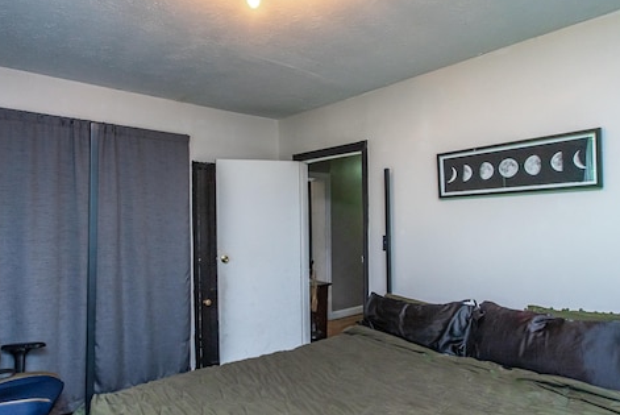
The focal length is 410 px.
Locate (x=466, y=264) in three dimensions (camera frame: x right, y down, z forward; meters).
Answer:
(1.07, 0.39, 2.84)

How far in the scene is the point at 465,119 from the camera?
2.90 m

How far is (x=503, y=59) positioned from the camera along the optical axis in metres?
2.71

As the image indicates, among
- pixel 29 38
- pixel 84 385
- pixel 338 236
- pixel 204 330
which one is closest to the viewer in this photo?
pixel 29 38

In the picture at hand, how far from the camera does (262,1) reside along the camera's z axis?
6.80ft

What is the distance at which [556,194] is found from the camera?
2446 mm

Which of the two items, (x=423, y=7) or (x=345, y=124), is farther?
(x=345, y=124)

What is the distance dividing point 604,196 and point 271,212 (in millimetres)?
2565

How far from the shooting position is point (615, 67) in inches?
89.0

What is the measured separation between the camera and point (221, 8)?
83.5 inches

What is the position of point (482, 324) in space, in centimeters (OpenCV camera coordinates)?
(93, 64, 223)

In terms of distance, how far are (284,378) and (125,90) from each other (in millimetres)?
2672

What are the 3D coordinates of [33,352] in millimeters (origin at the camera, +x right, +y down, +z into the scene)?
(-1918, 1006, 2776)

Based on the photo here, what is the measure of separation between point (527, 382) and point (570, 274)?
0.83m

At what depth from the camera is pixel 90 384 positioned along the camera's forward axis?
2976mm

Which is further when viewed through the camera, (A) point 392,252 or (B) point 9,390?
(A) point 392,252

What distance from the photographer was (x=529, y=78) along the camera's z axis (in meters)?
2.59

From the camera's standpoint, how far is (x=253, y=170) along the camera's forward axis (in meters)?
3.88

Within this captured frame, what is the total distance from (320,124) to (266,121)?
70 centimetres

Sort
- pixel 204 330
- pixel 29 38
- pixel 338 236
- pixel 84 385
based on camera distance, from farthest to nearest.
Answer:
1. pixel 338 236
2. pixel 204 330
3. pixel 84 385
4. pixel 29 38

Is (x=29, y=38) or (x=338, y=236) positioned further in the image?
(x=338, y=236)

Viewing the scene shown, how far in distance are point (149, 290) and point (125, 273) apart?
0.24 meters

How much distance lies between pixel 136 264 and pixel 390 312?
2.02 m
